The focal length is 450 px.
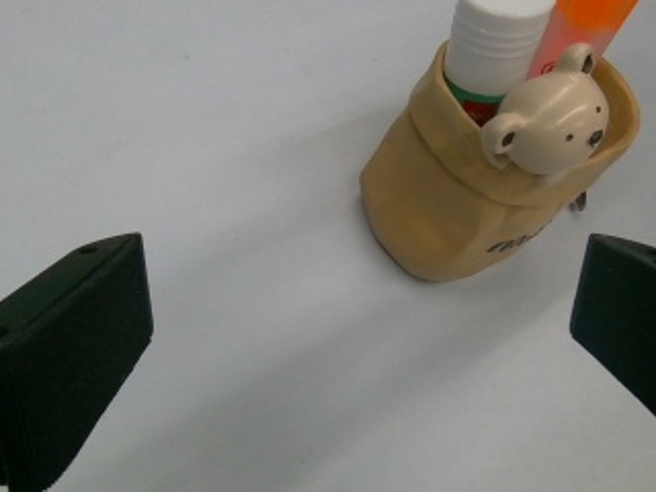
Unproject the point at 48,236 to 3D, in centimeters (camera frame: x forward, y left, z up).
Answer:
(17.4, 10.9, 0.4)

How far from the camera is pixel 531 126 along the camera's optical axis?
0.112m

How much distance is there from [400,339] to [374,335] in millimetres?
11

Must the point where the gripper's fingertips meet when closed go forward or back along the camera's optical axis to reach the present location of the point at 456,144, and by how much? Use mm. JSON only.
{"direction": "forward", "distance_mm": 28}

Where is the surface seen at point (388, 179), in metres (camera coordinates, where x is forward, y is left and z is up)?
(0.176, -0.024, 0.026)

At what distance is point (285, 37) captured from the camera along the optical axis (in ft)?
0.829

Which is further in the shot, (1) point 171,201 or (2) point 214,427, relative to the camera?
(1) point 171,201

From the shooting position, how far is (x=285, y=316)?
177 millimetres

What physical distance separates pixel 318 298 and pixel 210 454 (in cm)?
6.9

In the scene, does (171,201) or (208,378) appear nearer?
(208,378)

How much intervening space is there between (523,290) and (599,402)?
0.180 feet

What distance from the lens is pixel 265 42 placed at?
24.8 cm

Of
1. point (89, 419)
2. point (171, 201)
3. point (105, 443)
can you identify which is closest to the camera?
point (89, 419)

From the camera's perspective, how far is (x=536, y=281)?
207 millimetres

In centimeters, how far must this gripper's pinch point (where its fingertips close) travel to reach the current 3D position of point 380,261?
8.6

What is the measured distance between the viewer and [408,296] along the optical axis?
191mm

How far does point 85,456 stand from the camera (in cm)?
14.2

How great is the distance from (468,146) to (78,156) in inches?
6.33

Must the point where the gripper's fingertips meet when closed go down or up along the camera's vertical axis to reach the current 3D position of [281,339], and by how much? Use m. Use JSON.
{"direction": "down", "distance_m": 0.034}

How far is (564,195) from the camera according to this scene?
0.491 ft

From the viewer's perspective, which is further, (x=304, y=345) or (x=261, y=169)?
(x=261, y=169)

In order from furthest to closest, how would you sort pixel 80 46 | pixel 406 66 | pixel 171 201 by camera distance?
pixel 406 66, pixel 80 46, pixel 171 201

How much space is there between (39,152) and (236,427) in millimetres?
142

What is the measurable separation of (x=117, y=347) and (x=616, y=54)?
14.58 inches

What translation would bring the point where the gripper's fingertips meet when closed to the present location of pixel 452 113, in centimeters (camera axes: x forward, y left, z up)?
(2.6, -2.8, 4.3)

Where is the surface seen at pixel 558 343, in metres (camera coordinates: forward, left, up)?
(0.193, -0.101, -0.043)

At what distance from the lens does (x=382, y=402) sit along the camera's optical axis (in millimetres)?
168
